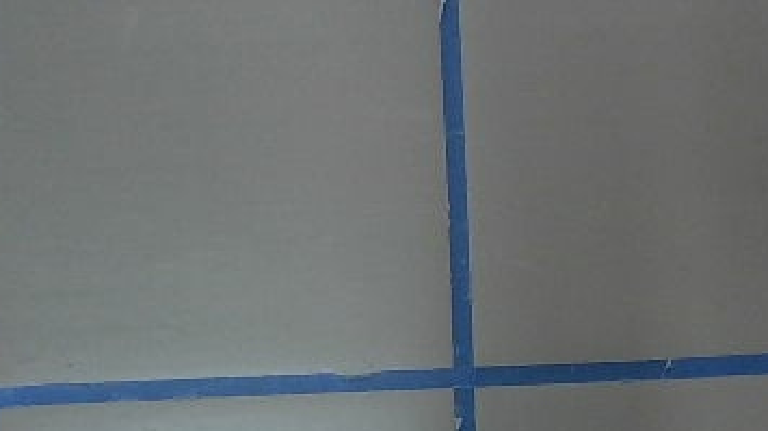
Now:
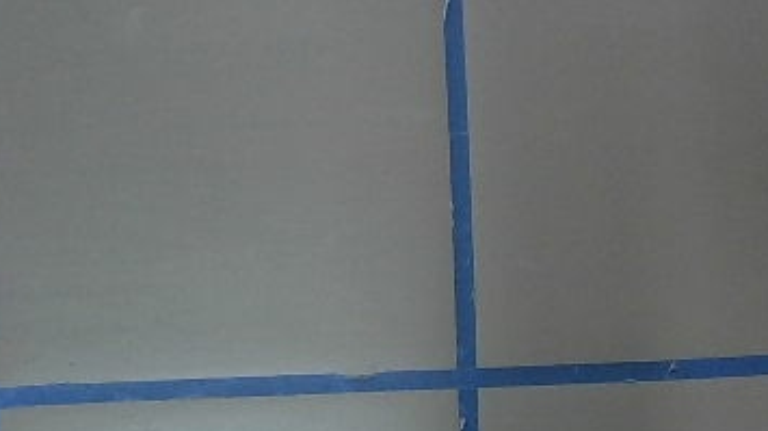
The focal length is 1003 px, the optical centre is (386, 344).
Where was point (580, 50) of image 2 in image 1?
[577, 50]
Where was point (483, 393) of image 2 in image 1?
[480, 392]
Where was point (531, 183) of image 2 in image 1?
[527, 182]
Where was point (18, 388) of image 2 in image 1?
[16, 388]
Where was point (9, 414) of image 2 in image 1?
[7, 414]
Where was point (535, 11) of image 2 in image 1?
[531, 11]
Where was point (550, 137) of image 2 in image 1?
[546, 137]
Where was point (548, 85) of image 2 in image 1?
[544, 85]
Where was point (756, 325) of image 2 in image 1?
[752, 324]
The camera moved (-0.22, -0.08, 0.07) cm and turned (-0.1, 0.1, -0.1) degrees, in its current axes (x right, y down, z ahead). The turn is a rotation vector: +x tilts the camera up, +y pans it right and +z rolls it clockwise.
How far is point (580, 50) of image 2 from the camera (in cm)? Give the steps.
Same point in image 1: (577, 50)
Lens distortion: small
With the camera's turn undone = (577, 50) rotated by (0.1, -0.1, 0.1) degrees = (576, 49)
Parallax in x = 576 - 580 = -4 px, too small to triangulate
Depth by eye ≈ 49.9 cm
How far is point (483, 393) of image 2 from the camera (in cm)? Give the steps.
Same point in image 1: (480, 392)
Lens distortion: small
With the camera's turn undone = (480, 392) rotated by (0.1, -0.1, 0.1) degrees = (478, 390)
Parallax in x = 478 - 483 = -5 px, too small to triangulate
Depth by eye ≈ 50.0 cm
